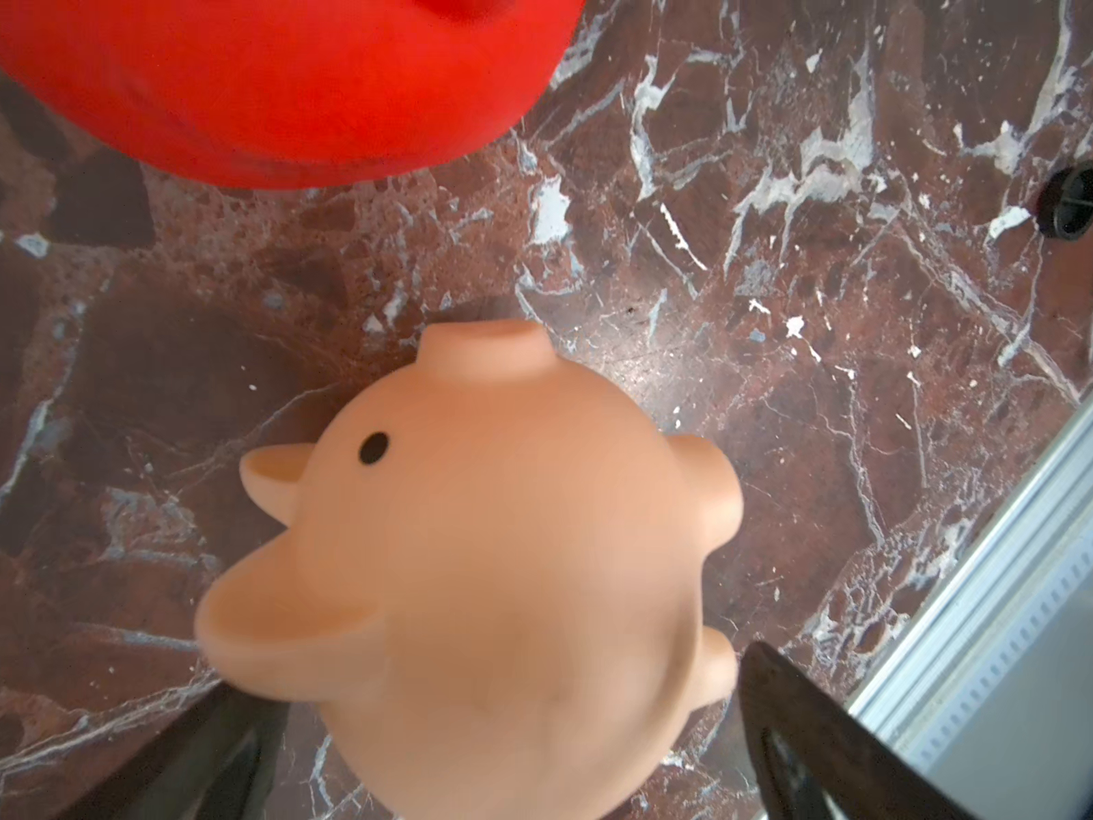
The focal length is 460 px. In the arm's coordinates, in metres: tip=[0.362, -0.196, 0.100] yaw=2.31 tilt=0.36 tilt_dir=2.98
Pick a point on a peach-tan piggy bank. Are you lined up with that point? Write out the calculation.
Peach-tan piggy bank: pixel (421, 502)
Where the gripper would land: (447, 490)
Error right in the image ≈ -0.017 m
Error up in the image ≈ 0.038 m, after correcting for the viewing angle (in raw pixels, the point is below the landing spot)
Image right, in the arm's axes = (cos(yaw), sin(yaw)) = (cos(2.31), sin(2.31)) = (-0.674, 0.739)
Image up, in the arm's axes = (-sin(yaw), cos(yaw)) = (-0.739, -0.674)
Move = error right · image right + error up · image up = -0.017 · (-0.674, 0.739) + 0.038 · (-0.739, -0.674) = (-0.017, -0.038) m
Goal = tip + move = (0.362, -0.196) + (-0.017, -0.038) = (0.345, -0.234) m
Distance to move = √((-0.017)² + (-0.038)²) = 0.042 m
Lined up (within 0.02 m)? 0.042 ≥ 0.02, so no
